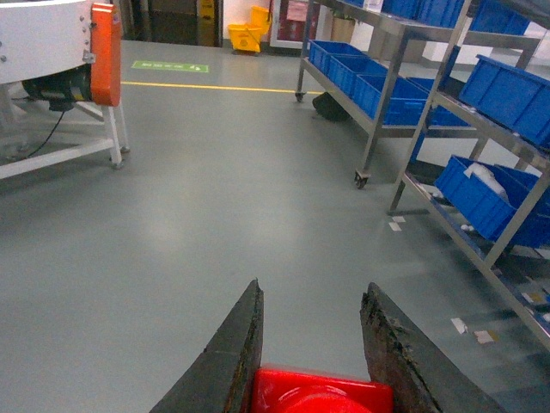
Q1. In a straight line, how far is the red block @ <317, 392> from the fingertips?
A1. 1.2 in

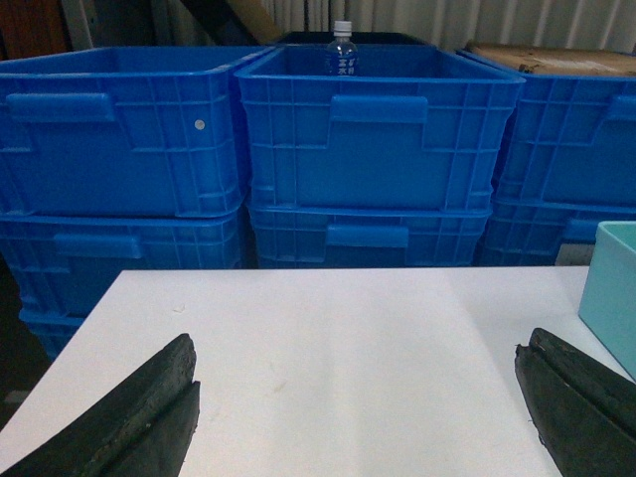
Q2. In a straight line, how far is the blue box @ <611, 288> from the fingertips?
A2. 14.1 in

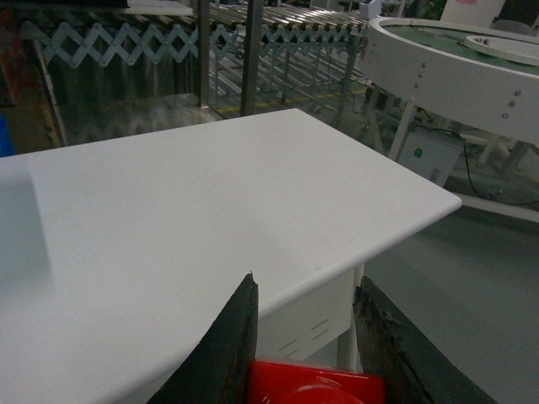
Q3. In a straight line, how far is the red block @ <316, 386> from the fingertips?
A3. 1.3 in

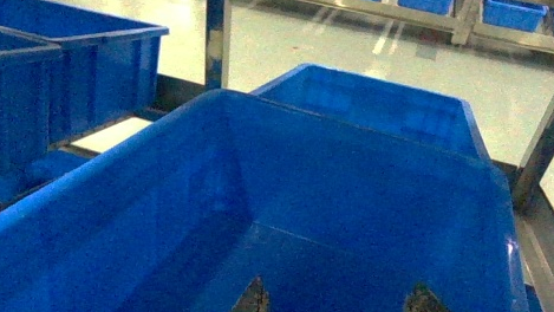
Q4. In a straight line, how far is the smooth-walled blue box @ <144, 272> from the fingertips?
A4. 16.3 in

